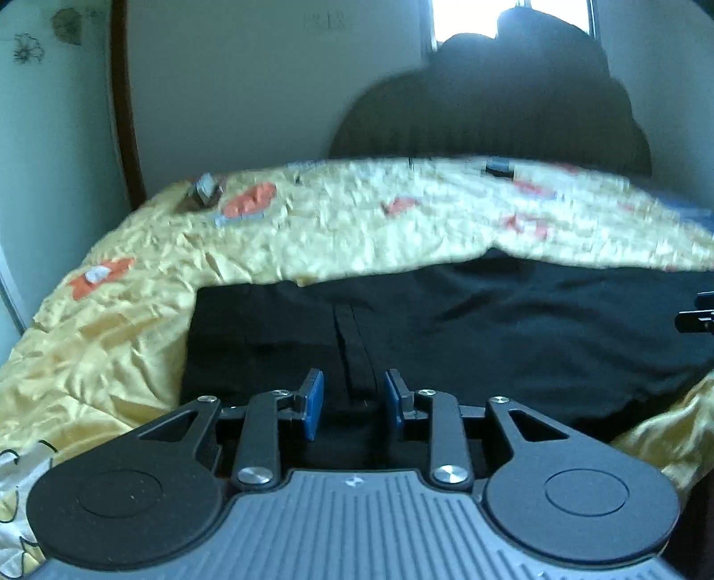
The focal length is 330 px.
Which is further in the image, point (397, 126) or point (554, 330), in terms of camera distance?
point (397, 126)

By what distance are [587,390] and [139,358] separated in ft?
1.015

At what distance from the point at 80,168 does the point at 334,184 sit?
768mm

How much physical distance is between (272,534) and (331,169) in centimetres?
77.7

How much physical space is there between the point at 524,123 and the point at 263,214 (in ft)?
4.256

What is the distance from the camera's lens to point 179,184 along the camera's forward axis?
749 millimetres

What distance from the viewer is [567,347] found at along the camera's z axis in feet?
0.667

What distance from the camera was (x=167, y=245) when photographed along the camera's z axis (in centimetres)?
39.2

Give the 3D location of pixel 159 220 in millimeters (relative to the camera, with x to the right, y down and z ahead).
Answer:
(-329, -126, 486)

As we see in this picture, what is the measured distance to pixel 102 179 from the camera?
2.666 feet

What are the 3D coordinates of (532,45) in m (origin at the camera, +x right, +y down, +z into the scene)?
(0.787, -1.109, 1.010)

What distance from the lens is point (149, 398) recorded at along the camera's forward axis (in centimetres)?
17.9

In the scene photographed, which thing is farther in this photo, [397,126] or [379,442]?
[397,126]

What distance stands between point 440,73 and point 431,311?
3.978 ft

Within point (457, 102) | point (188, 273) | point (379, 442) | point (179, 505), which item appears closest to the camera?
point (179, 505)

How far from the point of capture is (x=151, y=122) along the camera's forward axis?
937 millimetres

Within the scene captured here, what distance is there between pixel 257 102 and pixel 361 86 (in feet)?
1.255

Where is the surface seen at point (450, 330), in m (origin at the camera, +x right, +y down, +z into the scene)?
(0.066, 0.024, 0.225)

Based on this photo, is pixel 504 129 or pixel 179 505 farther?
pixel 504 129

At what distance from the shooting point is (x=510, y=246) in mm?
381

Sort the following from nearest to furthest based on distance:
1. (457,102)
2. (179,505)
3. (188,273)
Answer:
(179,505) < (188,273) < (457,102)

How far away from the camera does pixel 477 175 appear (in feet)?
2.362

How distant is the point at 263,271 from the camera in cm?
33.4
